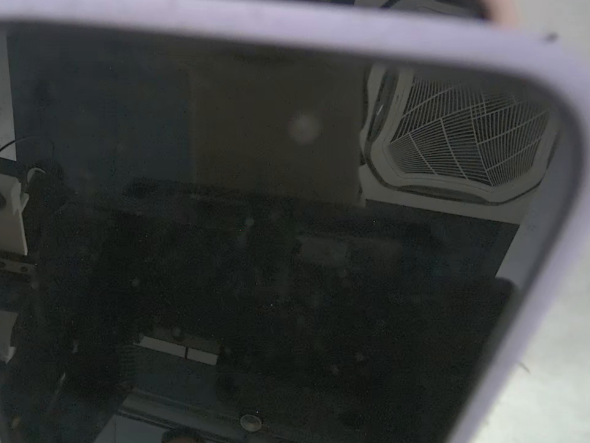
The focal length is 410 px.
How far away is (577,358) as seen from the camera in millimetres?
110

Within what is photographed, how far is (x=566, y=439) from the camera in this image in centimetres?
12.2

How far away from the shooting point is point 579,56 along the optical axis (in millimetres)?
78

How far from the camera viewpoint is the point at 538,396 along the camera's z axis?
0.115m

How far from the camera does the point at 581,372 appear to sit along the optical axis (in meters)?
0.112

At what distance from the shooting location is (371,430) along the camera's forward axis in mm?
88

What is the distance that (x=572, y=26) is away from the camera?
75 millimetres

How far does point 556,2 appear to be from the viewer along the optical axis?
0.073 metres
